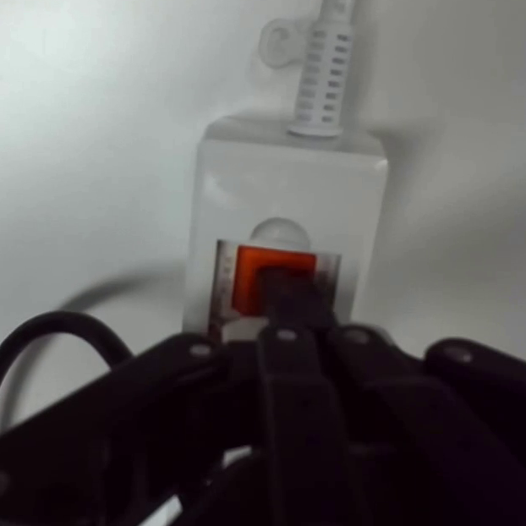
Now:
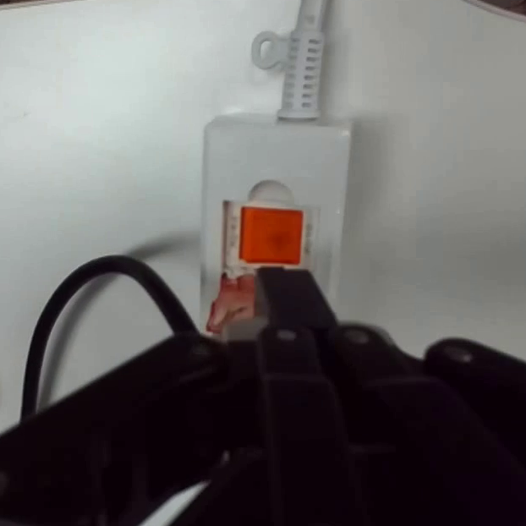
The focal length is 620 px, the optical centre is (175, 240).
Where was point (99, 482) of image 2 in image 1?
on the gripper
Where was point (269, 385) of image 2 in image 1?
on the gripper
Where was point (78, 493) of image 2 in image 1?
on the gripper
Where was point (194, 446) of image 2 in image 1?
on the gripper
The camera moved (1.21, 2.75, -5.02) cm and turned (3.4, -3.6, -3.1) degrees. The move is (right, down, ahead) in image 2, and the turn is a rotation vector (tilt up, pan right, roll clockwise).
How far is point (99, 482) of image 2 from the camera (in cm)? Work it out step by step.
In image 1: it moves with the camera, so can't triangulate
Estimated depth ≈ 9.0 cm
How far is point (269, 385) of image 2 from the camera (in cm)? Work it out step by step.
In image 1: it moves with the camera, so can't triangulate
Estimated depth ≈ 10.3 cm
